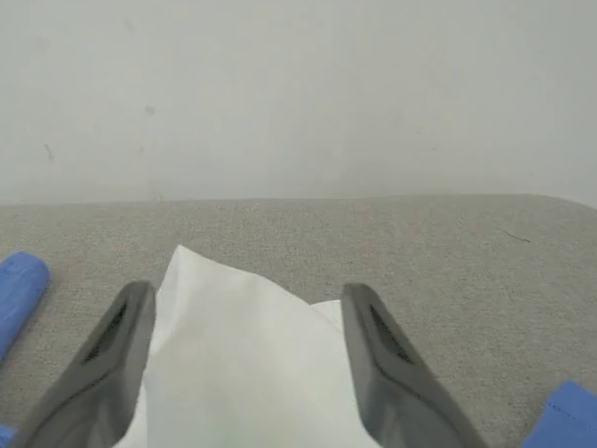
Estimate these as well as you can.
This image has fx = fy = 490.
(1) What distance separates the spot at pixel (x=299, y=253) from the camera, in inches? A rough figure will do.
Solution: Its depth is about 15 in.
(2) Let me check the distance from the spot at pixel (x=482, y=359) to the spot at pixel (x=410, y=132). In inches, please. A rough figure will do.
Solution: That's roughly 13 in.
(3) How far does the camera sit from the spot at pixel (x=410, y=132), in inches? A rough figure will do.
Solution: Estimated at 22 in.
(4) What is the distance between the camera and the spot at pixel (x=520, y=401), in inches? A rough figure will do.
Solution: The depth is 11 in.
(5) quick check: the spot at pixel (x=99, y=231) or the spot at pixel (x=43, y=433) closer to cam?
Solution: The spot at pixel (x=43, y=433) is closer.
